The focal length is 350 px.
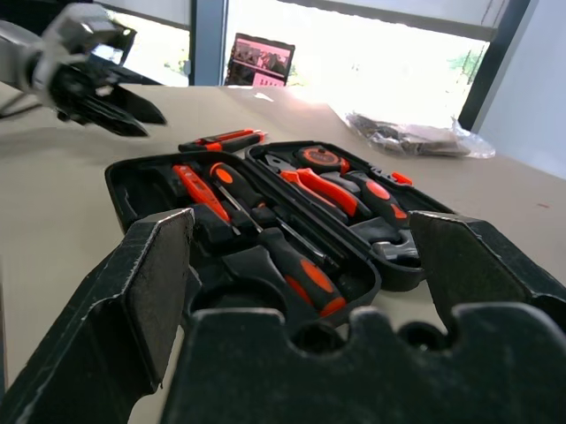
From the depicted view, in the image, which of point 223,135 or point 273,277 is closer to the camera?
point 273,277

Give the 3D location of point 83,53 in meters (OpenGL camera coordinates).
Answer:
(-0.204, 0.165, -0.363)

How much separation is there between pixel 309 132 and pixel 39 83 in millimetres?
391

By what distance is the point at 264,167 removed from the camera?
366 millimetres

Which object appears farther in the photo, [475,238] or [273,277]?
[273,277]

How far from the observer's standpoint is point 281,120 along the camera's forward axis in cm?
63.5

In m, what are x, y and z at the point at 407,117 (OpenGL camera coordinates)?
(0.232, 0.165, -0.614)

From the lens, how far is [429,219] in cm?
9.1

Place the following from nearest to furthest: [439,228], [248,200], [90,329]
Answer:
1. [90,329]
2. [439,228]
3. [248,200]

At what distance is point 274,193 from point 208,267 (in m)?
0.115

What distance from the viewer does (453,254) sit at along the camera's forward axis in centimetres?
7.8

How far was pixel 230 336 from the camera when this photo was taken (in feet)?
0.165

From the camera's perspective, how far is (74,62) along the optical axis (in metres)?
0.356

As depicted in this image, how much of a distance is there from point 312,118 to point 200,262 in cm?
49.4

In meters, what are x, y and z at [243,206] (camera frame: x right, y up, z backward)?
(-0.030, 0.003, -0.310)

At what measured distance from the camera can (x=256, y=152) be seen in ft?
1.355

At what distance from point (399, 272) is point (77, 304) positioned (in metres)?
0.230

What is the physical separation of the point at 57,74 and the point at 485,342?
1.397 ft

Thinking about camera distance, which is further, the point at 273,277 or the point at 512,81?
the point at 512,81

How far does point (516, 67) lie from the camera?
963mm

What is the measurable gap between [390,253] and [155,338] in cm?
23.3

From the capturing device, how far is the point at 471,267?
7.2 centimetres

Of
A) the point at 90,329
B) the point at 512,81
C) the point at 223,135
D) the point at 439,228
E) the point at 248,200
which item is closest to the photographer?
the point at 90,329
